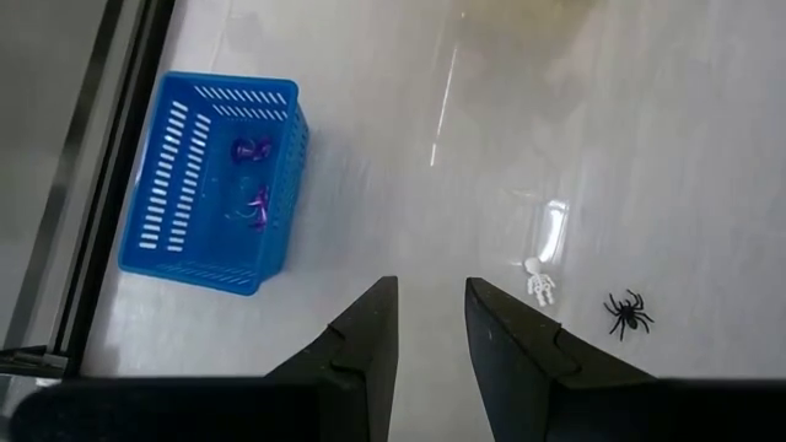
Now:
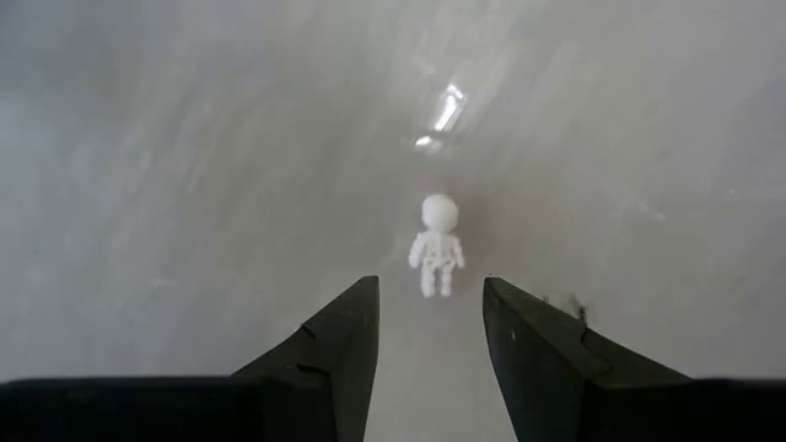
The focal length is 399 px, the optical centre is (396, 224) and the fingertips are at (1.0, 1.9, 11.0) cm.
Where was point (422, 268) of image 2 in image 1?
[536, 293]
